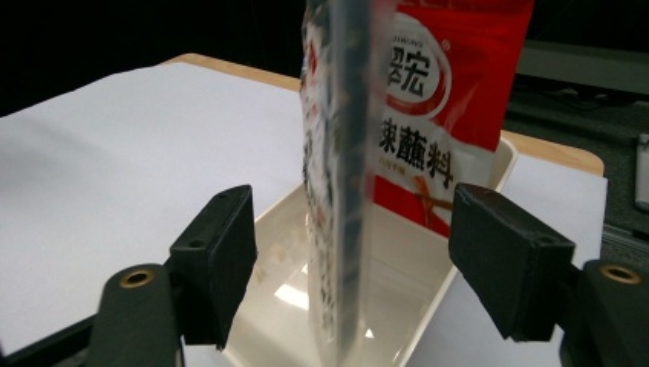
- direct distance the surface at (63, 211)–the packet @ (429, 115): 378 mm
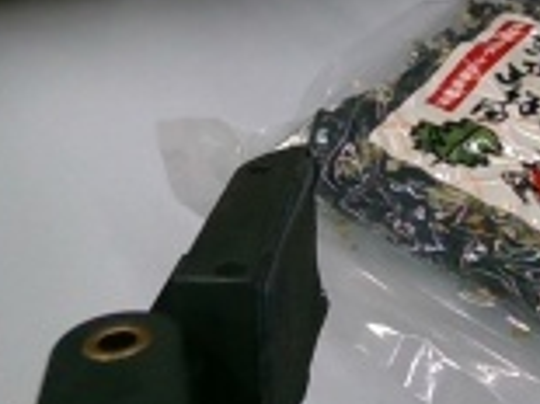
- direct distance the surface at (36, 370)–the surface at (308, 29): 204 mm
